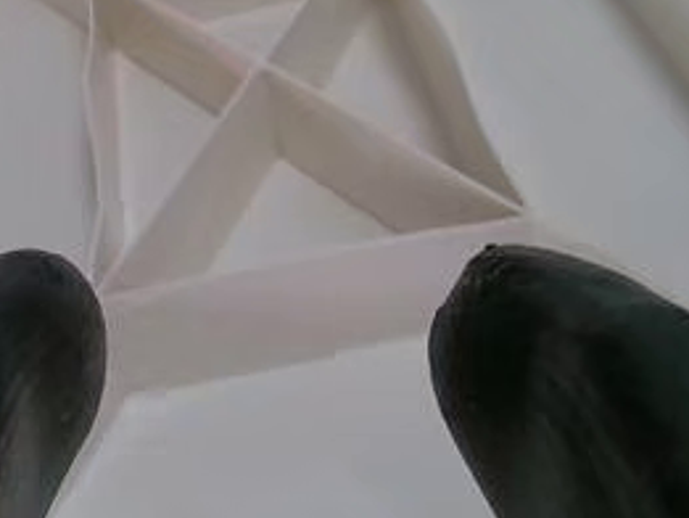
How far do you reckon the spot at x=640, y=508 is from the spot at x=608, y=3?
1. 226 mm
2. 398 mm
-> 1
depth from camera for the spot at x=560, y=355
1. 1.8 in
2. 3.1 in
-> 2
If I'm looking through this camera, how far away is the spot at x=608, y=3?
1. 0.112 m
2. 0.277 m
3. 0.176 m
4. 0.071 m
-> 2
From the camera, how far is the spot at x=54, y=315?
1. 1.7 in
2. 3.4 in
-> 2
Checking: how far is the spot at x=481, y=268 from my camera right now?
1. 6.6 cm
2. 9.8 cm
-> 2
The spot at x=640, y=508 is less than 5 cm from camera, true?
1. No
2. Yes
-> 1
